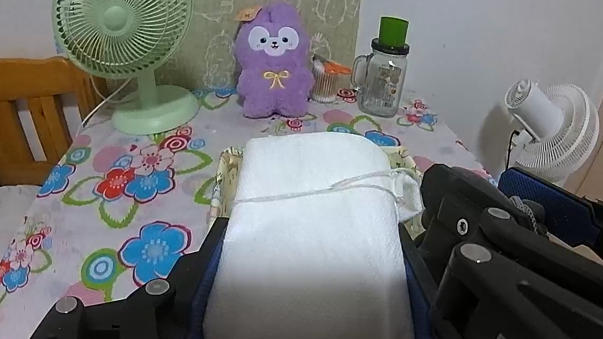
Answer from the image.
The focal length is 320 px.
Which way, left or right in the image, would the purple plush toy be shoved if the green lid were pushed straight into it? left
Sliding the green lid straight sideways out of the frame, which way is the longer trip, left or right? left
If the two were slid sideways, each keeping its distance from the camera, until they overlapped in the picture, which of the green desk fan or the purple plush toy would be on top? the green desk fan
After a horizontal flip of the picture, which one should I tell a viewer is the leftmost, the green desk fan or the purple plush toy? the purple plush toy
